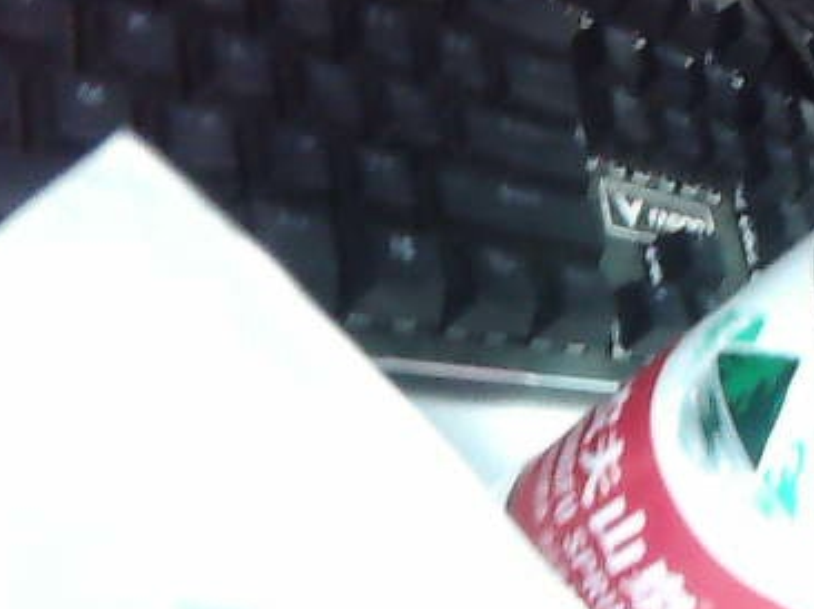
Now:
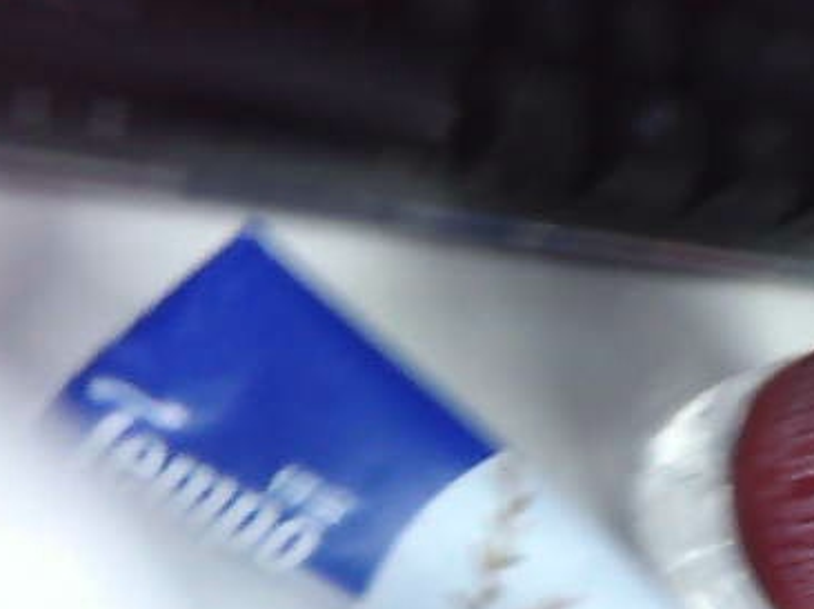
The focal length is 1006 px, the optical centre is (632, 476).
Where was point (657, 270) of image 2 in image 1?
[421, 393]
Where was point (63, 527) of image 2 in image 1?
out of view
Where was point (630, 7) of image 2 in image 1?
[371, 160]
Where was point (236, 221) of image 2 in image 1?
hidden
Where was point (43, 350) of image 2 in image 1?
out of view
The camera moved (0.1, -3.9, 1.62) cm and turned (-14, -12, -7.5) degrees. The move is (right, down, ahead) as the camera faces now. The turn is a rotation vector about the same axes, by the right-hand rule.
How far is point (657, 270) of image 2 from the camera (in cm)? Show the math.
Same point in image 1: (421, 393)
Lens distortion: small
With the camera's turn undone = (421, 393) rotated by (14, 12, 7.5) degrees = (659, 125)
Disparity in y = 125 − 270 = -145 px
Pixels from centre = 125 − 476 = -351 px
Depth = (focal length × move down − pixels from centre × move ahead) / disparity = (1006 × (-3.9) − (-351) × 1.62) / (-145) = (-3923.4 − (-568.62)) / (-145) = -3354.78 / (-145) = 23.1 cm
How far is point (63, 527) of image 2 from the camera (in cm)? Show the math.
Same point in image 1: out of view, so can't triangulate
Depth by eye ≈ 16.4 cm
